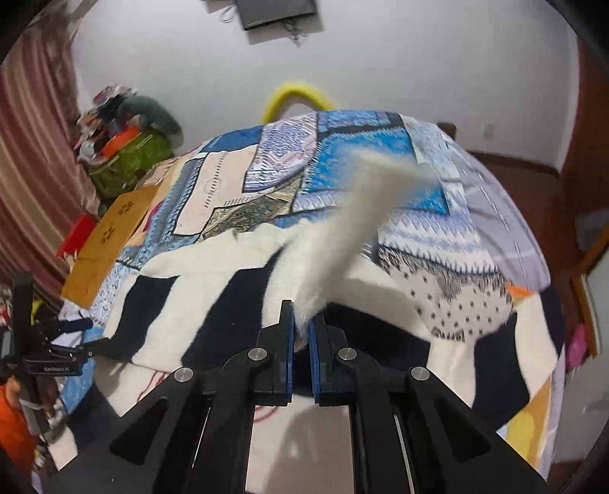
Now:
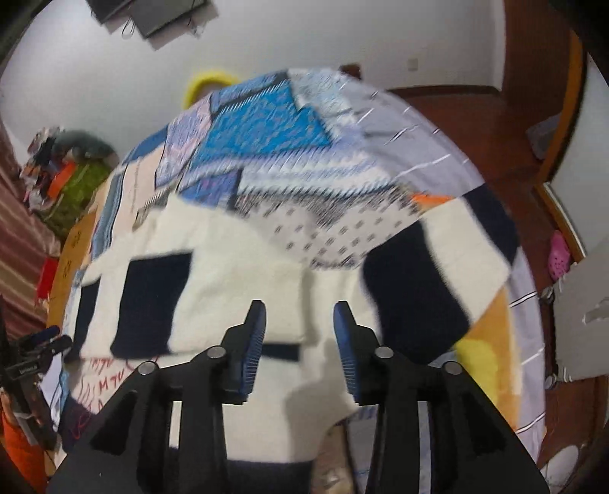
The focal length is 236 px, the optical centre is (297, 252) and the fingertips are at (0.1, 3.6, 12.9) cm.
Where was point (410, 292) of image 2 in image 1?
[498, 371]
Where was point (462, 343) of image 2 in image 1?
[518, 415]
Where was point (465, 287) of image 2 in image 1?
[531, 371]
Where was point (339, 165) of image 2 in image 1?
[455, 238]
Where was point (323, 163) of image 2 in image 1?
[442, 232]
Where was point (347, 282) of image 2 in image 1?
[455, 352]
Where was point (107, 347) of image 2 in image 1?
[178, 359]
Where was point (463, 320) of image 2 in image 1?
[525, 397]
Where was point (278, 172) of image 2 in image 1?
[406, 231]
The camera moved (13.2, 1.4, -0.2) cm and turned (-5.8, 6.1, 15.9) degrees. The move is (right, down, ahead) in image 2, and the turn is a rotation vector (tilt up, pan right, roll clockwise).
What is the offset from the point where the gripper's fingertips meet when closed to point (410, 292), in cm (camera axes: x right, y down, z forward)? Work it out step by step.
In image 1: (498, 371)
Lens distortion: too large to triangulate
Depth ≈ 20.7 cm
Right of the camera ≈ 10.9 cm
Down from the camera ≈ 3.9 cm
From the fingertips = (right, down, depth) − fingertips = (10.9, 3.9, 20.7) − (0.1, 3.6, 12.9) = (10.8, 0.3, 7.8) cm
Between the fingers? no
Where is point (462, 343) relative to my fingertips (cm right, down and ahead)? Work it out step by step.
In image 1: (518, 415)
Lens distortion: too large to triangulate
Depth ≈ 18.6 cm
Right of the camera ≈ 17.1 cm
Down from the camera ≈ 9.5 cm
From the fingertips = (right, down, depth) − fingertips = (17.1, 9.5, 18.6) − (0.1, 3.6, 12.9) = (17.0, 5.9, 5.7) cm
Between the fingers? no
